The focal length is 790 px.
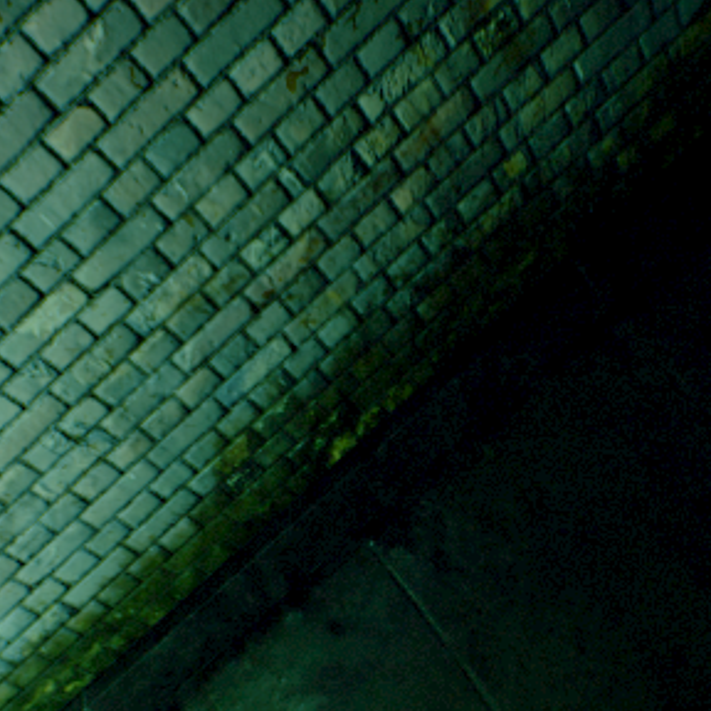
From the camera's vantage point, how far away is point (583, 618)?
252cm

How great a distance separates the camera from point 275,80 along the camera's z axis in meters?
2.43

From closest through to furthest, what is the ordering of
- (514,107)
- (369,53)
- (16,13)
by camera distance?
(16,13) < (369,53) < (514,107)

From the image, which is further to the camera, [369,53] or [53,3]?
[369,53]

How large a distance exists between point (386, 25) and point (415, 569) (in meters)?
1.75

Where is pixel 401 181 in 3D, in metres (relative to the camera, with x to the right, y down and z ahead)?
(0.17, -0.51, 2.66)

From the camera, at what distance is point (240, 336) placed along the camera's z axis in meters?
2.70

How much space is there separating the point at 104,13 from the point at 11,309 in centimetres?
81

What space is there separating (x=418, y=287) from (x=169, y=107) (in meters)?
0.94

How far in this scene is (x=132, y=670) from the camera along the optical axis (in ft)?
9.79

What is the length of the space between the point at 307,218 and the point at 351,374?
57 centimetres

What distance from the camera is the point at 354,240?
8.83 feet

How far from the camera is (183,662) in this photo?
10.0 ft

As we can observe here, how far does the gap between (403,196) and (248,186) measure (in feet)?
1.62

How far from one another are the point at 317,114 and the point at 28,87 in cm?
74

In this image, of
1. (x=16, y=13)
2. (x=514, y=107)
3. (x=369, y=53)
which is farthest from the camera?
(x=514, y=107)

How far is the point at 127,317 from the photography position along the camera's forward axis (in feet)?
8.39

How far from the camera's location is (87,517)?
110 inches

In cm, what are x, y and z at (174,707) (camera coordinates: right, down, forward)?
(-72, 141, 304)

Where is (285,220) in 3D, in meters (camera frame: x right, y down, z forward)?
(-0.19, -0.37, 2.59)

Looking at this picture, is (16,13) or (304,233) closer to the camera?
(16,13)

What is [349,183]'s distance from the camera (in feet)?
8.57
